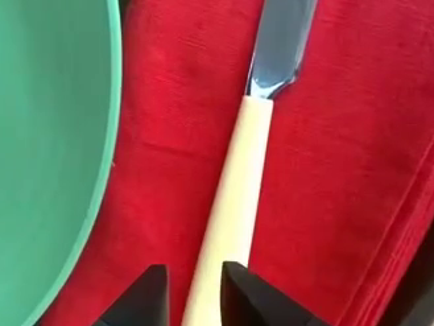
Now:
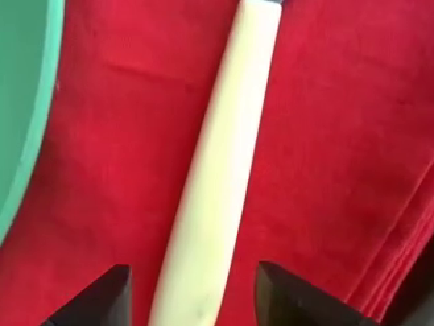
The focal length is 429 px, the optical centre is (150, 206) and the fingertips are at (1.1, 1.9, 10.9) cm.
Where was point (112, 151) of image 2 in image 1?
[150, 207]
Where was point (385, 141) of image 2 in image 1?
[358, 199]
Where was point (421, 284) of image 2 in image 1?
[400, 311]
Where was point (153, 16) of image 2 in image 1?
[180, 109]
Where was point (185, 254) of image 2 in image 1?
[206, 286]
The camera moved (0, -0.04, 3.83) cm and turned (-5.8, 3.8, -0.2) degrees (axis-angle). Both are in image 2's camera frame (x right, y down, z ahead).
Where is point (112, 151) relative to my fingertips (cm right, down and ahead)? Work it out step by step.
In image 1: (150, 207)
Lens distortion: small, but there's too little parallax to triangulate reliably
Depth ≈ 12.2 cm
Right of the camera = (x - centre x) × depth / focal length = (112 - 150) × 12.2 / 429 = -1.1 cm
Down from the camera = (y - centre y) × depth / focal length = (151 - 206) × 12.2 / 429 = -1.6 cm
From the fingertips = (right, down, depth) - fingertips = (-1.1, -1.6, 12.2) - (1.1, 1.9, 10.9) = (-2.2, -3.5, 1.3) cm
Between the fingers? no
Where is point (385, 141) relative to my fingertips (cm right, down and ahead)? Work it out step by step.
In image 1: (358, 199)
Lens distortion: small
Corrected for the turn = (358, 199) rotated by (5.8, -3.8, 0.2) degrees = (325, 157)
Disparity in x = 325 - 385 = -60 px
Pixels from centre = 325 - 150 = 175 px
Depth = (focal length × move right - pixels from centre × move ahead) / disparity = (429 × 0 - 175 × 3.83) / (-60) = (0 - 670.25) / (-60) = -670.25 / (-60) = 11.2 cm
Right of the camera = (x - centre x) × depth / focal length = (385 - 150) × 11.2 / 429 = 6.1 cm
Down from the camera = (y - centre y) × depth / focal length = (141 - 206) × 11.2 / 429 = -1.7 cm
From the fingertips = (right, down, depth) - fingertips = (6.1, -1.7, 11.2) - (1.1, 1.9, 10.9) = (5.0, -3.6, 0.3) cm
Between the fingers? no
